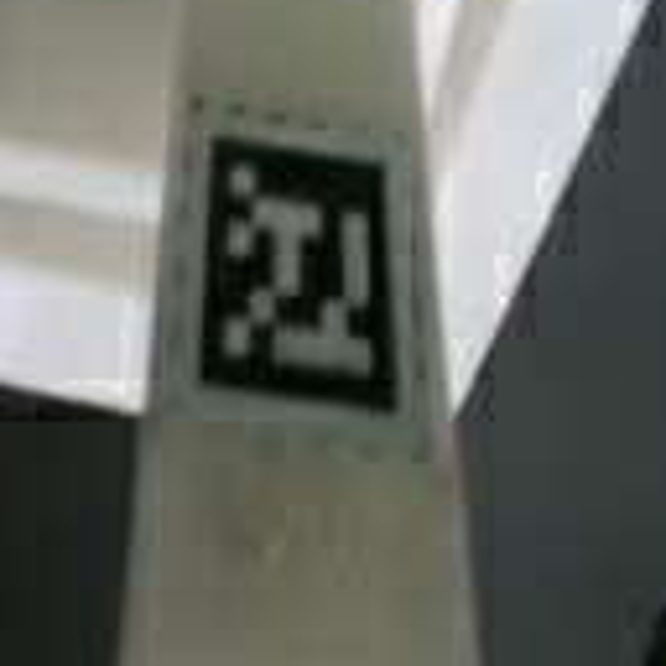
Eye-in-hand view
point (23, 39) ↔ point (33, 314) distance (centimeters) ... 3.0
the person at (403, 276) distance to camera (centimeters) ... No person in this image
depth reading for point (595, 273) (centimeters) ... 20.1
